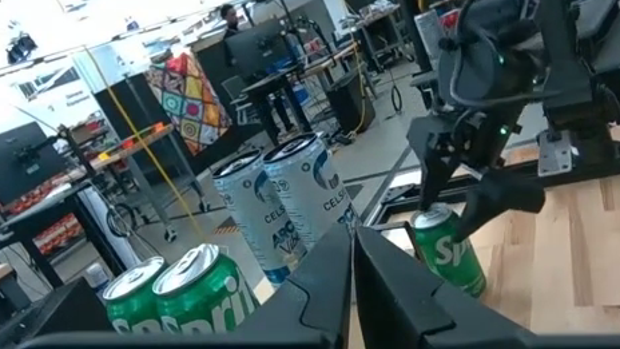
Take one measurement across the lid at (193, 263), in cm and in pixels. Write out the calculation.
True size: about 5.1 cm
Edges: (159, 293), (215, 246)
Size in the image = sqrt((215 - 159)^2 + (293 - 246)^2) = 73 px
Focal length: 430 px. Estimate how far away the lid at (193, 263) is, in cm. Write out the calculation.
Distance = focal length * true size / size in the image = 430 * 5.1 / 73 = 30.0 cm
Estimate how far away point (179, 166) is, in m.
4.76
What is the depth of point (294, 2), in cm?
530.5
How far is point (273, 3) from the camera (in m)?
5.31
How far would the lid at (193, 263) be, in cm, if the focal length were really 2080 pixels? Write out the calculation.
Distance = focal length * true size / size in the image = 2080 * 5.1 / 73 = 145.3 cm
